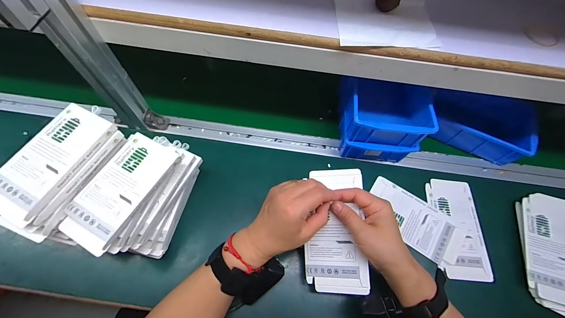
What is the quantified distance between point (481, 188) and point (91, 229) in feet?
2.062

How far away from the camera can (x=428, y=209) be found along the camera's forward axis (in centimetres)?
45.9

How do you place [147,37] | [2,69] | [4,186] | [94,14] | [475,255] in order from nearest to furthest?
[4,186]
[94,14]
[147,37]
[475,255]
[2,69]

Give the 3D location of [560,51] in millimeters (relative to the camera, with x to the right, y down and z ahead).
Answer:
(456, -177, 419)

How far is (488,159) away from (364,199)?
1.169 feet

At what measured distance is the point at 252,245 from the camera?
32.3cm

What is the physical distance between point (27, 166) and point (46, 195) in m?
0.050

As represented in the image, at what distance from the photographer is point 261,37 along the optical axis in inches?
13.16

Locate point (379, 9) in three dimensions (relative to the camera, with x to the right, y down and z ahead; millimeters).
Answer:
(134, -206, 353)

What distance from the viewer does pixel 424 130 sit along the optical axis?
0.397 meters

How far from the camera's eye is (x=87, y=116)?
0.341 meters

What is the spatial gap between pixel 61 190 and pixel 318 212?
1.039 feet

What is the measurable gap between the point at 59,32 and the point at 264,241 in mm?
362

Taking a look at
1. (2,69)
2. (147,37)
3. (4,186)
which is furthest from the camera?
(2,69)

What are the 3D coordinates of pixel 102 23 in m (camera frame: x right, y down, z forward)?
(-0.250, -0.187, 0.354)

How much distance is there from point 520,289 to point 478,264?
0.065 m

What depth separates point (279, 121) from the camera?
0.588 m

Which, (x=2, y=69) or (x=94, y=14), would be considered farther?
(x=2, y=69)

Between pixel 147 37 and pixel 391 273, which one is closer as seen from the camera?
pixel 391 273

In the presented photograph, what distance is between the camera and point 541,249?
1.364 feet

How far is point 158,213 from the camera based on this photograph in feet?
1.207

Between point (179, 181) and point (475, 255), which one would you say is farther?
point (475, 255)

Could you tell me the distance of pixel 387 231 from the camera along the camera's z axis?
0.324 metres
